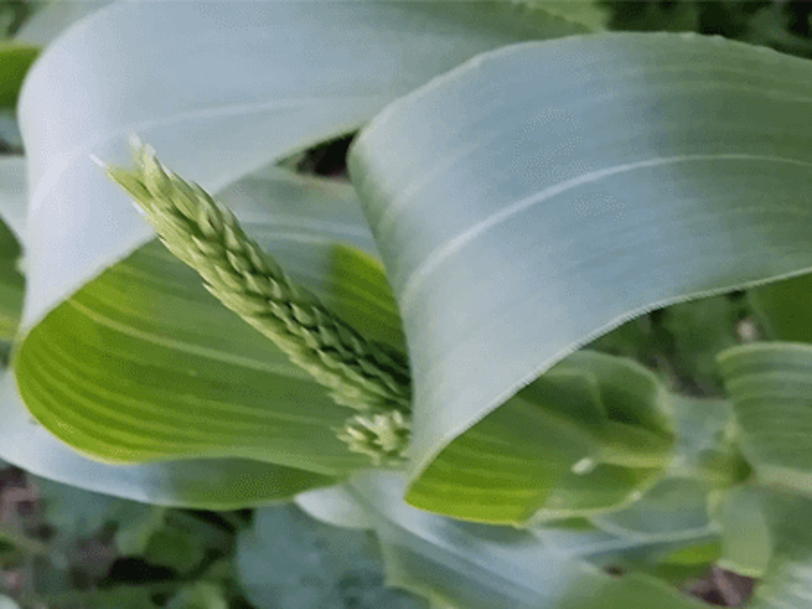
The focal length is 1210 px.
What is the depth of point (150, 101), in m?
0.398
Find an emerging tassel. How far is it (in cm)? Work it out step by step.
Pixel: (277, 304)
Edges: (108, 167), (410, 433)
Span in pixels = √((410 - 108)² + (433 - 167)²) = 402 px
Real span ≈ 12.1 cm
Distance = focal length · real span / span in pixels = 1210 · 12.1 / 402 = 36.4 cm
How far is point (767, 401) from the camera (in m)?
0.452
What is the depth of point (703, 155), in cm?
36.9
